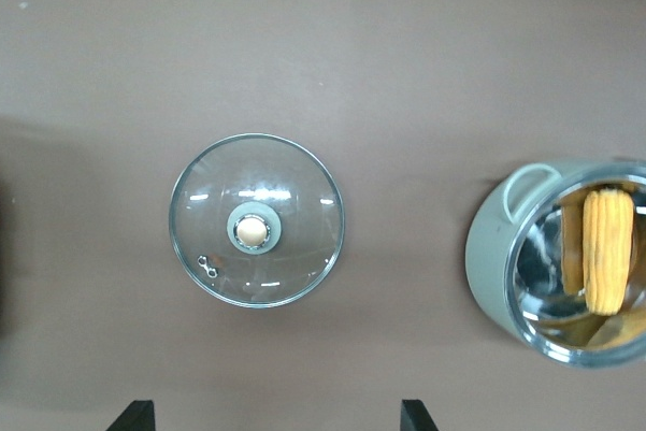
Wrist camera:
Query: how far r the fingers from the pot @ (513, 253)
Result: 38.2 cm
Query: What distance along the pointing axis separates the jaws from the lid @ (257, 215)?
Result: 37.5 cm
Query: Which way must you shift to be aligned with the lid @ (257, 215): left or right?
Result: left
Query: Should the gripper go up or down in the onboard camera view so it's aimed squarely at the lid @ (257, 215)?
Result: up
